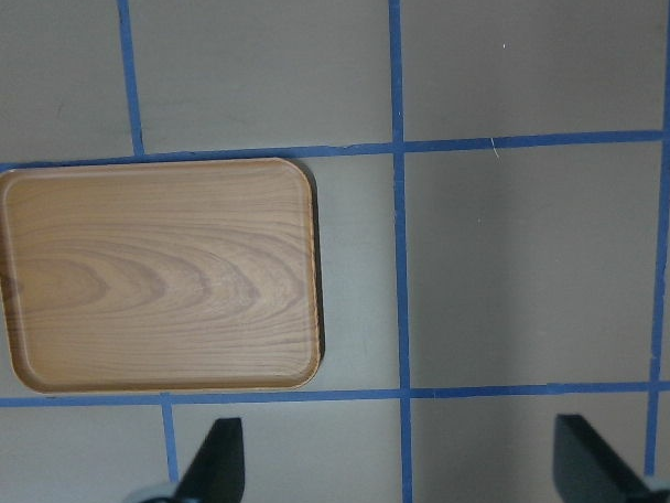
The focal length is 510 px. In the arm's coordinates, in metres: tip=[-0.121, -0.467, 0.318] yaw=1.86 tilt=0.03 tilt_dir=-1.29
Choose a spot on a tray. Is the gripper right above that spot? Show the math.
Tray: pixel (155, 276)
Where the gripper would land: (383, 266)
Error right in the image ≈ -0.222 m
Error up in the image ≈ -0.006 m
Image right, in the arm's axes = (cos(yaw), sin(yaw)) = (cos(1.86), sin(1.86)) = (-0.285, 0.958)
Image up, in the arm's axes = (-sin(yaw), cos(yaw)) = (-0.958, -0.285)
Move = error right * image right + error up * image up = -0.222 * (-0.285, 0.958) + (-0.006) * (-0.958, -0.285) = (0.069, -0.211) m
Target = tip + move = (-0.121, -0.467) + (0.069, -0.211) = (-0.052, -0.678) m
Distance to move = sqrt(0.069^2 + (-0.211)^2) = 0.222 m
Lined up (within 0.02 m)? 0.222 >= 0.02, so no
